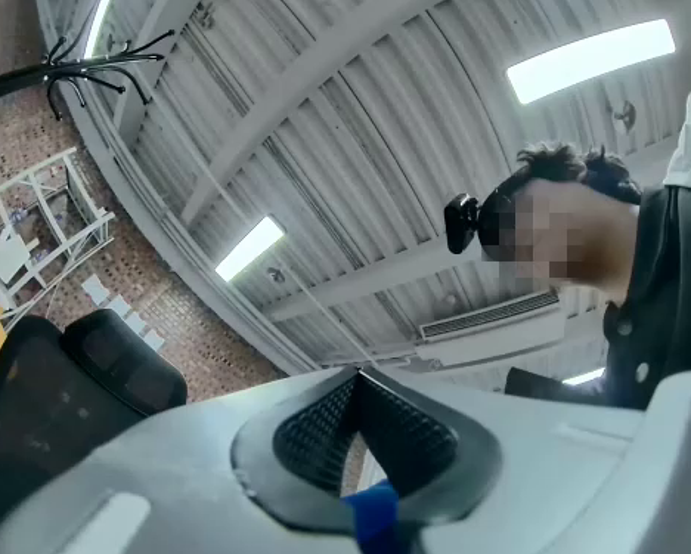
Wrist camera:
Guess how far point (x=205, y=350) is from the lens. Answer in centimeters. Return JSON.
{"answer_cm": 255.0}
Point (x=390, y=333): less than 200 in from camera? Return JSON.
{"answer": true}
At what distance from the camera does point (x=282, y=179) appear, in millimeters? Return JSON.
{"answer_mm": 1950}
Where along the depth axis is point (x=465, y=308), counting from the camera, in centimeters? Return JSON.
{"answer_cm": 229.0}
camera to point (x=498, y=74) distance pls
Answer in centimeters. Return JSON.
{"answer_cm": 94.3}
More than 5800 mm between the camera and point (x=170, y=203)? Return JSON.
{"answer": false}
